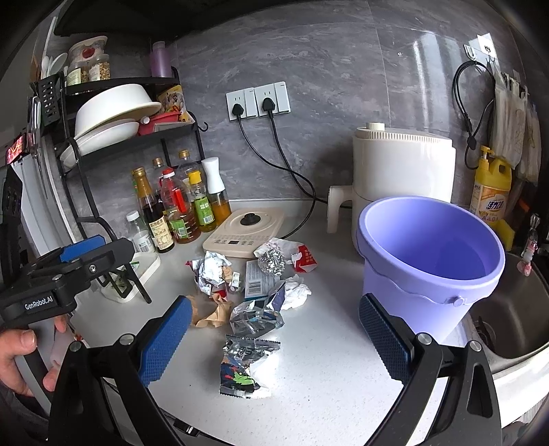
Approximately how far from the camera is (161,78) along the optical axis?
39.8cm

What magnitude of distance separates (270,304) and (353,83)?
525 mm

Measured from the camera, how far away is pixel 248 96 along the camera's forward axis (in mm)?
473

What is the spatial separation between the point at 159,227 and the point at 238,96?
1.369ft

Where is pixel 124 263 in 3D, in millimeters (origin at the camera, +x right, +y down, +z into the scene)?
(-108, 21, 123)

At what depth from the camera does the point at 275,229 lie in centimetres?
51.3

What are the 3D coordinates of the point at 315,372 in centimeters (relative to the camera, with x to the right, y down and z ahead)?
(5.3, 18.0, 23.0)

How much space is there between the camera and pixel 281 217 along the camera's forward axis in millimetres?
566

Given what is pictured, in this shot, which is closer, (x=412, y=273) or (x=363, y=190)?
(x=412, y=273)

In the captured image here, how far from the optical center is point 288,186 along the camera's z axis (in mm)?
596

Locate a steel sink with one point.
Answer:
(511, 316)

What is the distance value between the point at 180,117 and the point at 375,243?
62.3cm

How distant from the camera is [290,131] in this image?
509 millimetres

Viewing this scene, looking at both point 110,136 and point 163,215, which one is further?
point 163,215

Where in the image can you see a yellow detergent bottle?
(491, 192)

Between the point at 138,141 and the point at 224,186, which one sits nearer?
the point at 138,141

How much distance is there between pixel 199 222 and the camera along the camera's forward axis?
1.968ft

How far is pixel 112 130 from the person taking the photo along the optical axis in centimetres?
26.8

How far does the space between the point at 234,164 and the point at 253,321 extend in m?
0.48

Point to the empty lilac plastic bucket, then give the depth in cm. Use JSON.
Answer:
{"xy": [429, 254], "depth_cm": 27.3}
